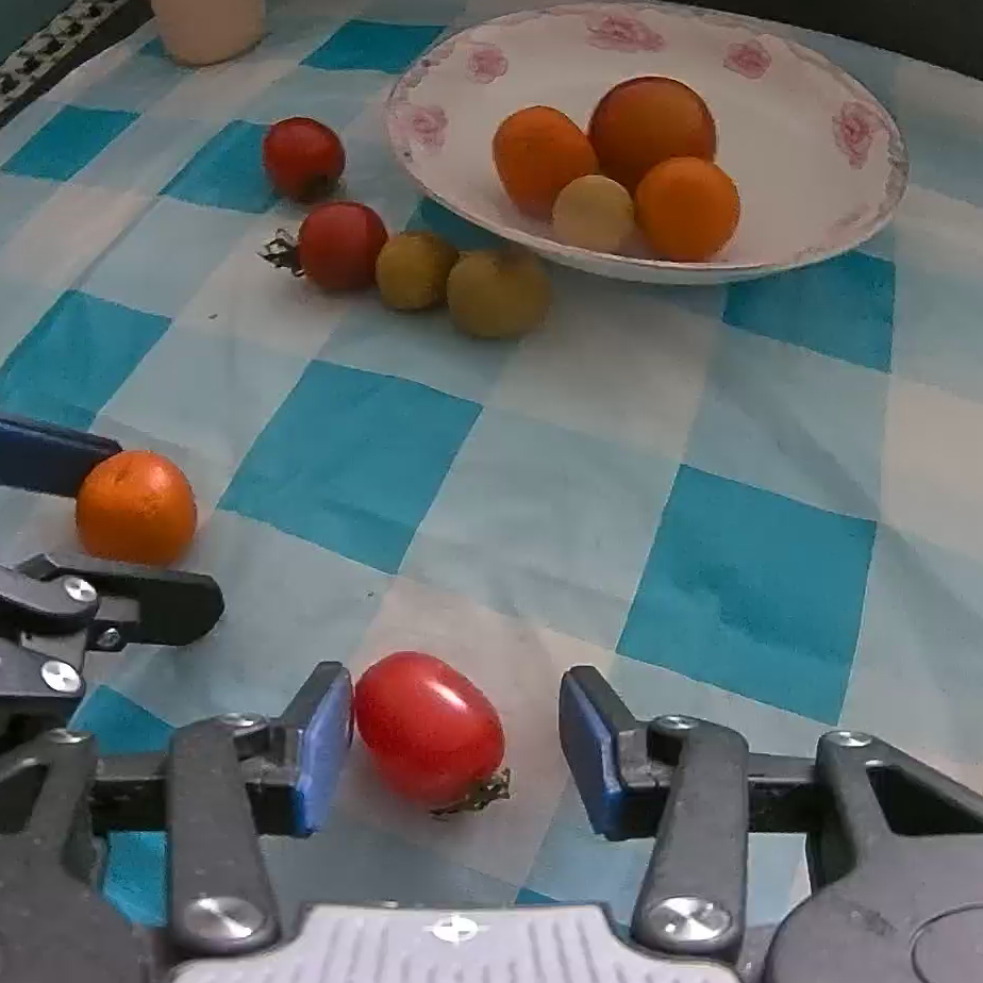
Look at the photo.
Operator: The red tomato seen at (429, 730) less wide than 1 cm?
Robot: no
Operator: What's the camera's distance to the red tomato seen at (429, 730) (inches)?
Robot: The camera is 5.2 in from the red tomato seen at (429, 730).
